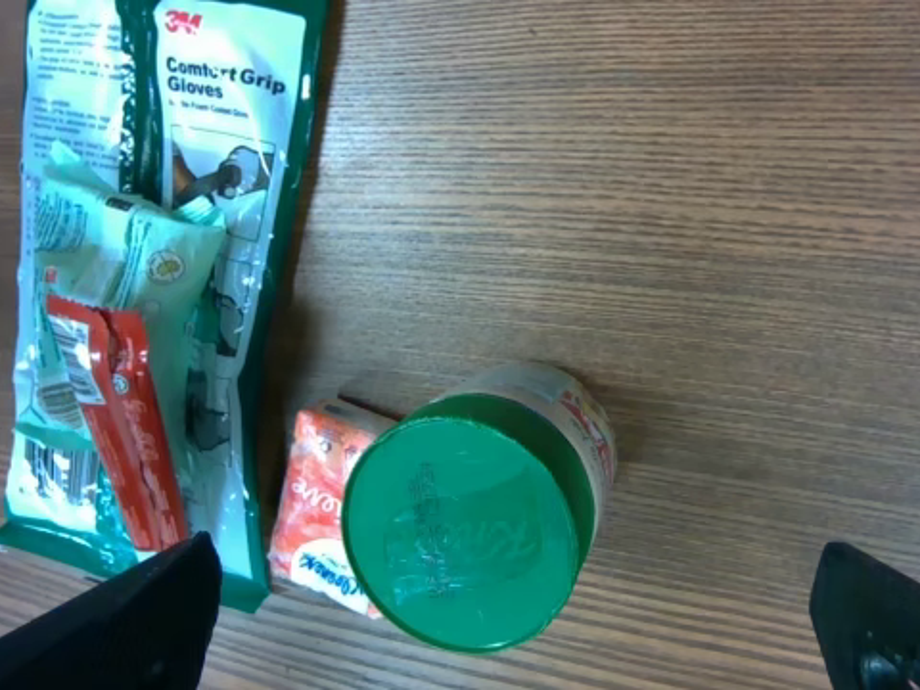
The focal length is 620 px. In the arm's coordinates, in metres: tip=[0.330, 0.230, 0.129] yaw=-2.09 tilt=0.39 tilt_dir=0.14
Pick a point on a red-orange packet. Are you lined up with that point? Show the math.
Red-orange packet: pixel (102, 336)
Where the gripper would land: (584, 440)
Error right in the image ~ -0.158 m
Error up in the image ~ 0.024 m
Image right, in the arm's axes = (cos(yaw), sin(yaw)) = (cos(-2.09), sin(-2.09)) = (-0.496, -0.868)
Image up, in the arm's axes = (-sin(yaw), cos(yaw)) = (0.868, -0.496)
Move = error right * image right + error up * image up = -0.158 * (-0.496, -0.868) + 0.024 * (0.868, -0.496) = (0.099, 0.125) m
Goal = tip + move = (0.330, 0.230) + (0.099, 0.125) = (0.429, 0.355) m
Distance to move = sqrt(0.099**2 + 0.125**2) = 0.159 m
Lined up (within 0.02 m)? 0.159 >= 0.02, so no
